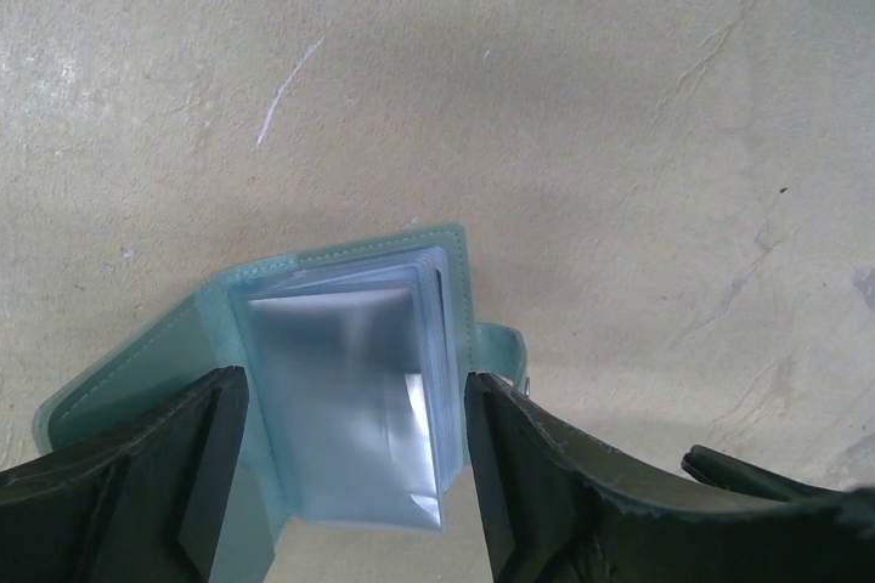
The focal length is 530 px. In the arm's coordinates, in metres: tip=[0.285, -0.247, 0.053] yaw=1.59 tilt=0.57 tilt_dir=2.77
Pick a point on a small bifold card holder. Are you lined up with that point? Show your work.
Small bifold card holder: at (354, 339)
Spot straight below the gripper: (342, 352)
Gap right in the picture: about 0.004 m
Gap up in the picture: about 0.004 m
Picture right, in the arm's axes = (cos(yaw), sin(yaw)) = (cos(1.59), sin(1.59)) = (-0.019, 1.000)
Picture up, in the arm's axes = (-sin(yaw), cos(yaw)) = (-1.000, -0.019)
Move = gap right * picture right + gap up * picture up = 0.004 * (-0.019, 1.000) + 0.004 * (-1.000, -0.019) = (-0.004, 0.004) m
New position = tip + move = (0.285, -0.247) + (-0.004, 0.004) = (0.281, -0.243) m
Distance to move = sqrt((-0.004)^2 + 0.004^2) = 0.006 m
Lined up (within 0.02 m)? 0.006 < 0.02, so yes
